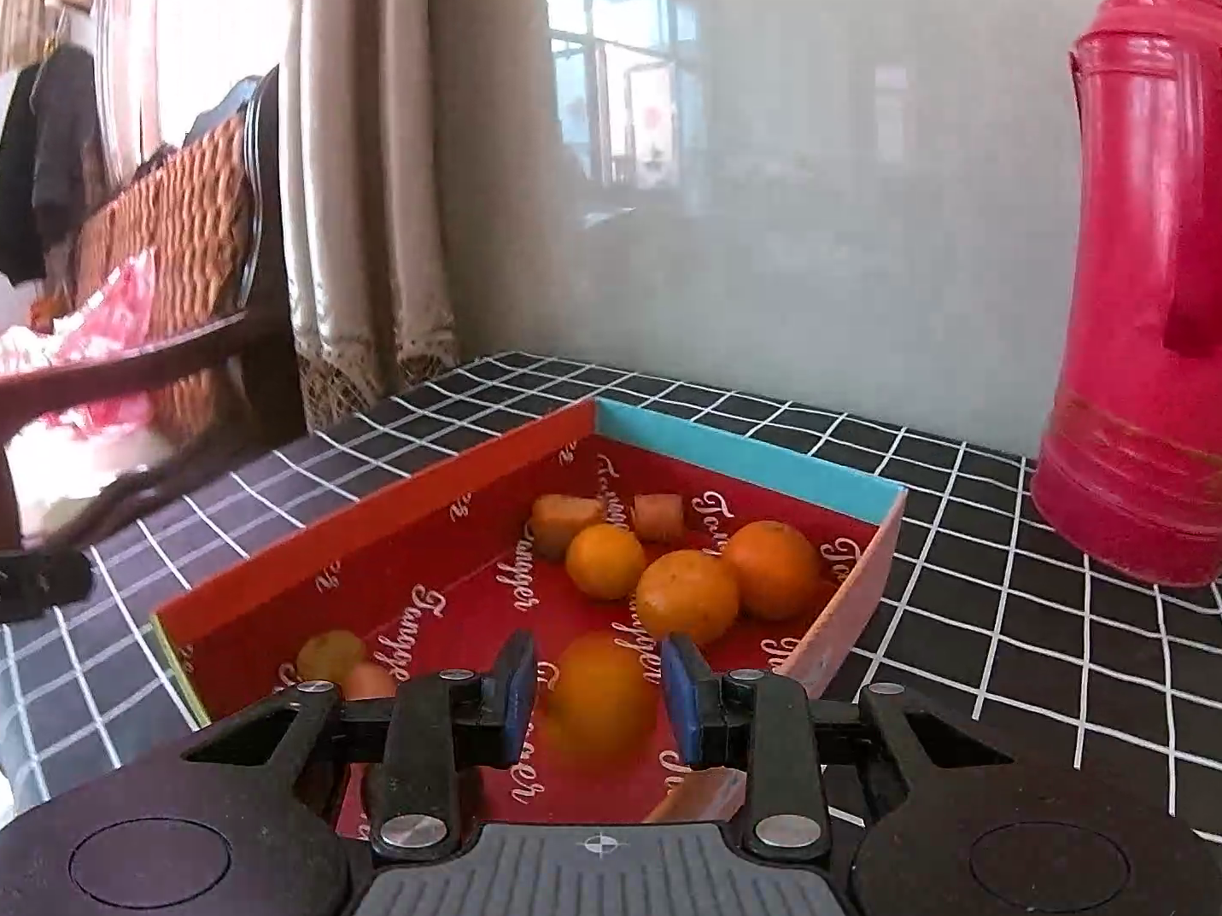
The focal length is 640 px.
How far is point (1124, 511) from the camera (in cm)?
24.6
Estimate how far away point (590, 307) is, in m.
0.584
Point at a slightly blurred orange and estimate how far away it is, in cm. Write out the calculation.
Position in the image: (603, 707)
Edges: (551, 683), (651, 731)
Apparent span = sqrt((651 - 551)^2 + (731 - 683)^2) = 111 px
Actual span: about 3.7 cm
Depth = focal length * actual span / apparent span = 640 * 3.7 / 111 = 21.3 cm
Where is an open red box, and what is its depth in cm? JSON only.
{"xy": [739, 459], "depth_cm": 27.6}
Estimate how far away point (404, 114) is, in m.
0.512
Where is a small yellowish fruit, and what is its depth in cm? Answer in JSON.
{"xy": [330, 656], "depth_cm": 20.7}
